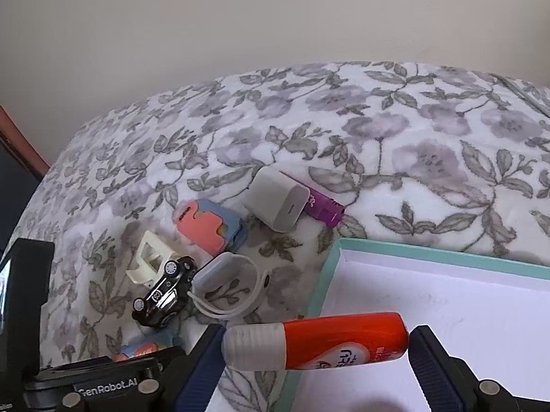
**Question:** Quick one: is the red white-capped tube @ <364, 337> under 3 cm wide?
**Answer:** yes

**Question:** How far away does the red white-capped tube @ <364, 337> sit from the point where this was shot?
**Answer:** Maybe 10.8 cm.

